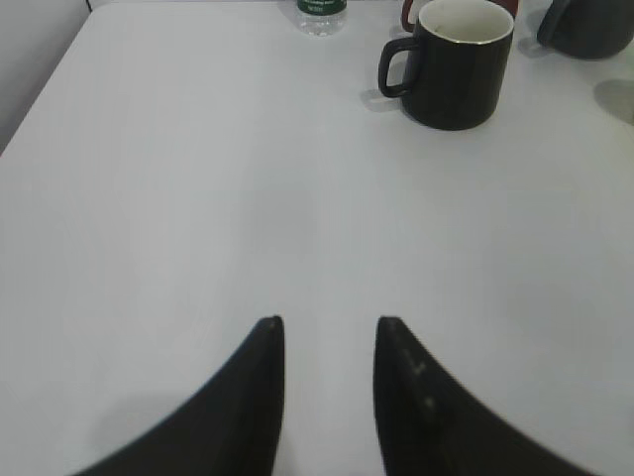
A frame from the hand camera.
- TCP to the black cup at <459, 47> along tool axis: 32.4 cm.
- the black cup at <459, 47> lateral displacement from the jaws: Right 11.0 cm.
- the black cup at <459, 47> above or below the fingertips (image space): Above.
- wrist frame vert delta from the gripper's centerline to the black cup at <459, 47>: Up 6.3 cm.
